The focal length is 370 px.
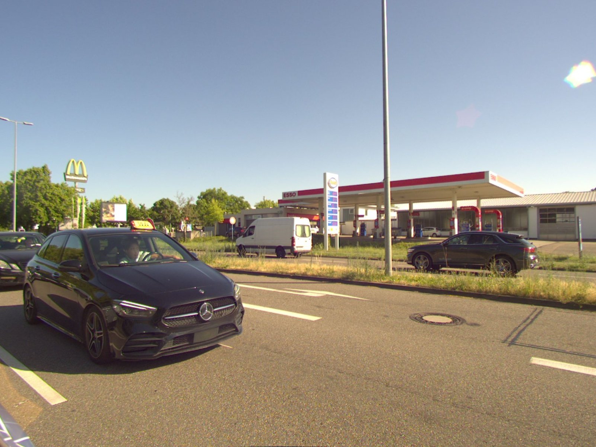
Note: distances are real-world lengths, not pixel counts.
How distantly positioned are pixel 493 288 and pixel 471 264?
6.65 m

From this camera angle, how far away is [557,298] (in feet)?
23.6

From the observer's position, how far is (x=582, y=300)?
691 centimetres

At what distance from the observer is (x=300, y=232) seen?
22.8 meters

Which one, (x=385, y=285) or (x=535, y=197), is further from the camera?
(x=535, y=197)

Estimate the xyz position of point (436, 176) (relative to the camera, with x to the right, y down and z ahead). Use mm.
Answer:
(12528, -4108, 33997)

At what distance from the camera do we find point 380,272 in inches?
392

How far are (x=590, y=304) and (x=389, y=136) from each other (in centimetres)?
558

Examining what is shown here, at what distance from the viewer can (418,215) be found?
4747 centimetres

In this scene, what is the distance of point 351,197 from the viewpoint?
43.5m

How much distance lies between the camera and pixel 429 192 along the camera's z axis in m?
37.7

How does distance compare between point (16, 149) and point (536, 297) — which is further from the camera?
point (16, 149)

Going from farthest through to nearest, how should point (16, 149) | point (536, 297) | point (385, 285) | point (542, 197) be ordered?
point (542, 197), point (16, 149), point (385, 285), point (536, 297)

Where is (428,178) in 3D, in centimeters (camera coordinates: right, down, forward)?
(1197, -401, 3438)

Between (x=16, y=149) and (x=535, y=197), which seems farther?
(x=535, y=197)

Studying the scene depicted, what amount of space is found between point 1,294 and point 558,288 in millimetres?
12365

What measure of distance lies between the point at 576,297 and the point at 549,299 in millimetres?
508

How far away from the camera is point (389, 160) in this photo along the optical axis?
992cm

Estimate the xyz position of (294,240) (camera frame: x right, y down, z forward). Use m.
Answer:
(-0.26, 1.01, 23.07)

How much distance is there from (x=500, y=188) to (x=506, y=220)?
59.0 feet

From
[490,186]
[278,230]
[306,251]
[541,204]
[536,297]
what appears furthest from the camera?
[541,204]

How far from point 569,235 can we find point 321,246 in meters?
39.9

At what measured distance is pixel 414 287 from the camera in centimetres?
877
